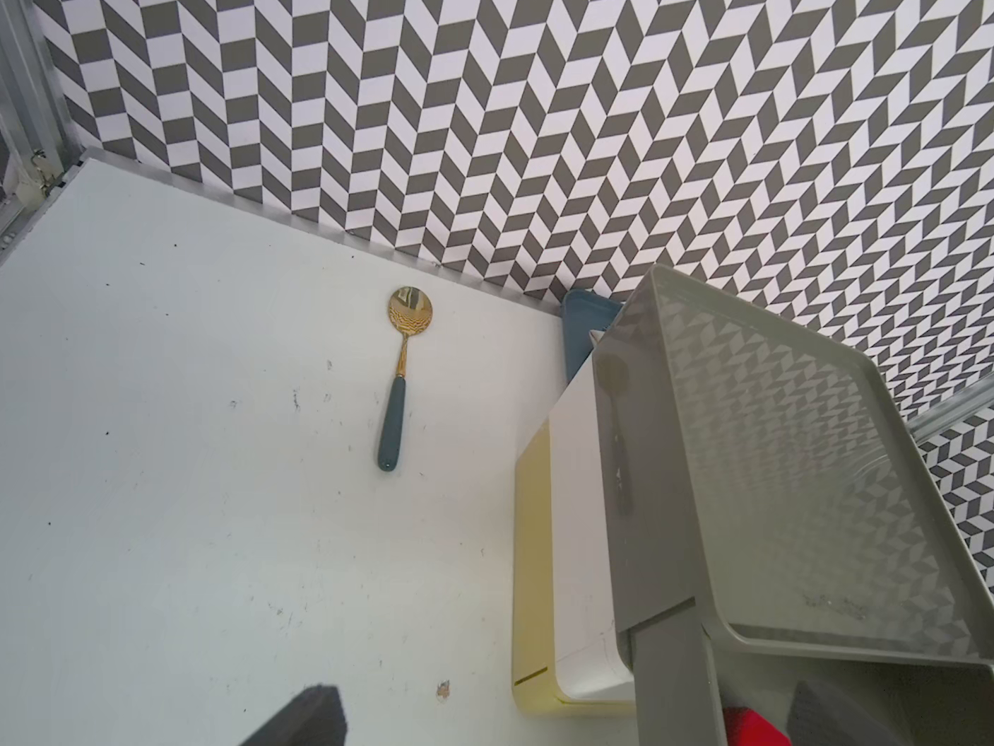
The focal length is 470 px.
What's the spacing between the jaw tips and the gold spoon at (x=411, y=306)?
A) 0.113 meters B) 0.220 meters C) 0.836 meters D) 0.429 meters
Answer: D) 0.429 meters
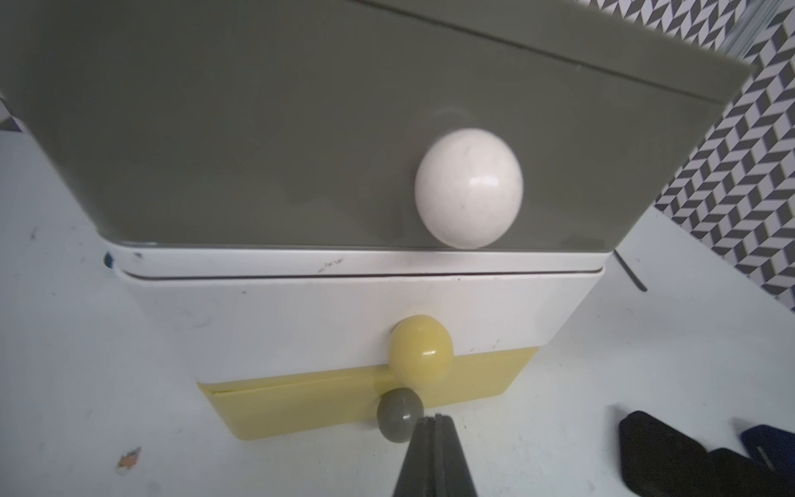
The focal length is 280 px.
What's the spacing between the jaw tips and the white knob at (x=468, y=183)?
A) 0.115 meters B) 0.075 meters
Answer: B) 0.075 meters
